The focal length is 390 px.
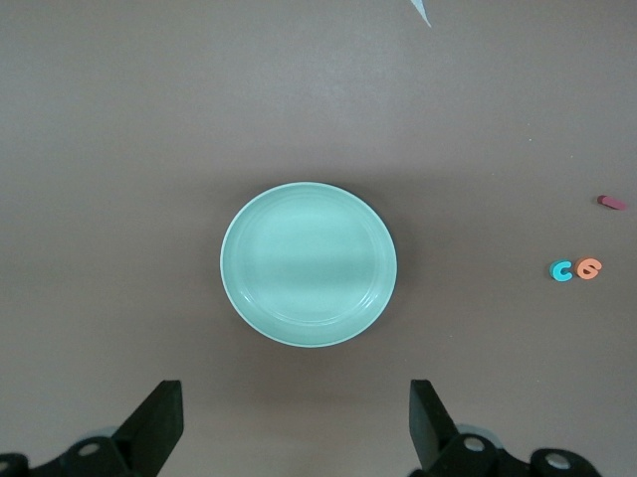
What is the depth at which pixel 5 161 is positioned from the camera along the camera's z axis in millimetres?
435

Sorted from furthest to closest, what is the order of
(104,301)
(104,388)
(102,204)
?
(104,388) → (104,301) → (102,204)

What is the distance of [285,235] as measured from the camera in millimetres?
444

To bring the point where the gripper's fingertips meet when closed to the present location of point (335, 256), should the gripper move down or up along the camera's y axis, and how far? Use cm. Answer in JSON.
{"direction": "up", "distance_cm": 4.6}

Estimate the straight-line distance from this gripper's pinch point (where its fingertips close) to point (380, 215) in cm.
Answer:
29.9

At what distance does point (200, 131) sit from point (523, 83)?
0.342m

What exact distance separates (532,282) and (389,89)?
278 mm

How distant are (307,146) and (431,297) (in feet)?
0.755

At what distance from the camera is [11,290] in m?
0.482

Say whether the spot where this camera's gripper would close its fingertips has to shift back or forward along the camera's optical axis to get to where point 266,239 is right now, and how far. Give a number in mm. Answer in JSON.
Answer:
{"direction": "forward", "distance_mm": 282}

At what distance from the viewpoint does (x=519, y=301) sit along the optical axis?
461 mm

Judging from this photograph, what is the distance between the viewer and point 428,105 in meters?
0.402

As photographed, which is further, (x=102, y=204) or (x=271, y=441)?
(x=271, y=441)

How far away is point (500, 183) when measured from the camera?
422 mm

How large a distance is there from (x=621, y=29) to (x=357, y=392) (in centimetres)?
49.1

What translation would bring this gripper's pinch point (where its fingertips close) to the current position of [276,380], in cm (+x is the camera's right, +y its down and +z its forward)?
(-4.9, 11.8, 34.1)

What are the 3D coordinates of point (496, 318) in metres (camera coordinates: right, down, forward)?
(0.213, 0.092, 0.468)

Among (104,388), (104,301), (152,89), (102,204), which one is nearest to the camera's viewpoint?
(152,89)

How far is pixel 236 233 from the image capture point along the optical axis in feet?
1.415

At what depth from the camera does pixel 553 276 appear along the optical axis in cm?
44.5

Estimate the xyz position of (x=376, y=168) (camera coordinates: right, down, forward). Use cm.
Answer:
(6.0, -8.2, 42.3)

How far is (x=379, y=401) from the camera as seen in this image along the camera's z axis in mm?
509

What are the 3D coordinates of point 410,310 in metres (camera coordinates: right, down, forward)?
(0.108, 0.083, 0.469)

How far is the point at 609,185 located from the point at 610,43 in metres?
0.143

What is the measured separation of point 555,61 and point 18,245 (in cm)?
63.8
